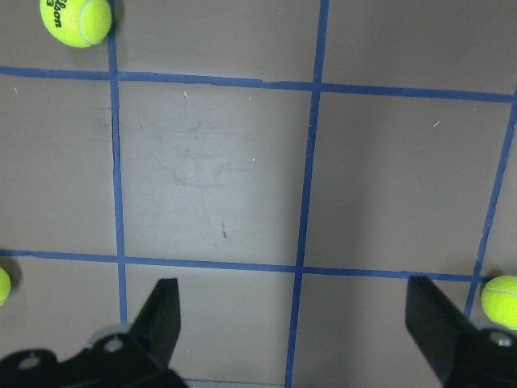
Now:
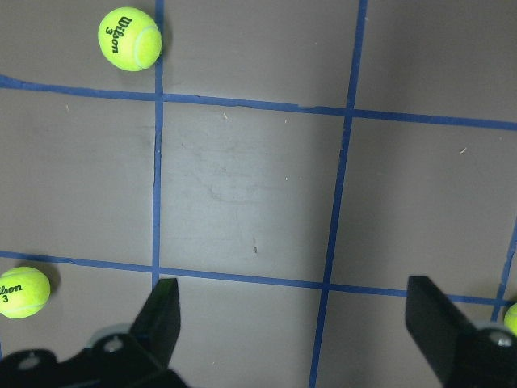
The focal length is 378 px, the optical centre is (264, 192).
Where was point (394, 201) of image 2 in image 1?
[367, 179]
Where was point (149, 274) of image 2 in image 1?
[115, 264]
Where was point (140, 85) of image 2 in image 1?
[92, 63]
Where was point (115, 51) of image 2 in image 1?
[59, 25]
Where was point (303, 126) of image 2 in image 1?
[269, 103]
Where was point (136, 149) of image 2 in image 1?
[93, 132]
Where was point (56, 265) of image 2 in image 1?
[16, 259]
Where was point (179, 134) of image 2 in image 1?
[138, 115]
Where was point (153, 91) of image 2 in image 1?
[106, 70]
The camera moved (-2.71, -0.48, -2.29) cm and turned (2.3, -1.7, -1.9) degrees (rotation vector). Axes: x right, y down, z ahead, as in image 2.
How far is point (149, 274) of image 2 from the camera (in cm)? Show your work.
Match in image 1: (115, 264)
Lens distortion: small
Without the rotation = (115, 264) rotated by (-2.3, 1.7, 1.9) degrees = (124, 274)
Shift in x = 124 - 149 = -25 px
Pixels from centre = 124 - 264 = -140 px
Depth = (focal length × move right - pixels from centre × move ahead) / shift = (378 × (-2.71) - (-140) × (-2.29)) / (-25) = (-1024.38 - 320.6) / (-25) = -1344.98 / (-25) = 53.8 cm
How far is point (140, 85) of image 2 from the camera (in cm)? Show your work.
Match in image 1: (92, 63)
Lens distortion: small
Without the rotation = (92, 63) rotated by (-2.3, 1.7, 1.9) degrees = (111, 76)
Shift in x = 111 - 140 = -29 px
Pixels from centre = 111 - 264 = -153 px
Depth = (focal length × move right - pixels from centre × move ahead) / shift = (378 × (-2.71) - (-153) × (-2.29)) / (-29) = (-1024.38 - 350.37) / (-29) = -1374.75 / (-29) = 47.4 cm
